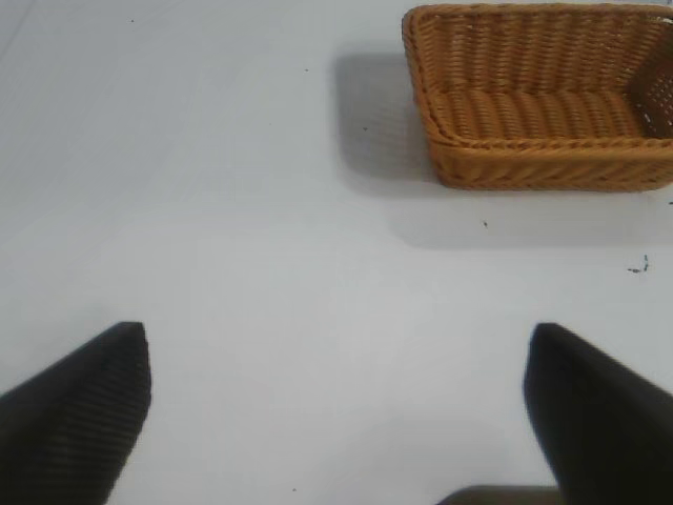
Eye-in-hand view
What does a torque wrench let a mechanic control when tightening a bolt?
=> It lets them control how much turning force is applied to the bolt.
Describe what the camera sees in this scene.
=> A brown, woven, empty basket sits on a pale, mostly bare surface in the upper right of the view. A few small dark specks are scattered over the surface. Dark, blurred gripper parts show at the lower left and lower right edges.
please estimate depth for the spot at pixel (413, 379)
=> In this image, the depth of the spot at pixel (413, 379) is roughly 345 millimeters.
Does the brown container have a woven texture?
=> Yes, it does.
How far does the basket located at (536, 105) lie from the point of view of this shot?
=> The camera's distance to the basket located at (536, 105) comes out to 498 millimeters.
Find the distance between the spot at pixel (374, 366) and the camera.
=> The spot at pixel (374, 366) has a depth from the camera of 348 millimeters.
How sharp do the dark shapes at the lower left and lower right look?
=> They look blurred and out of focus.
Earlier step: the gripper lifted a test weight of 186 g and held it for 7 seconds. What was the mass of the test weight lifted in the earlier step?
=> 186 g
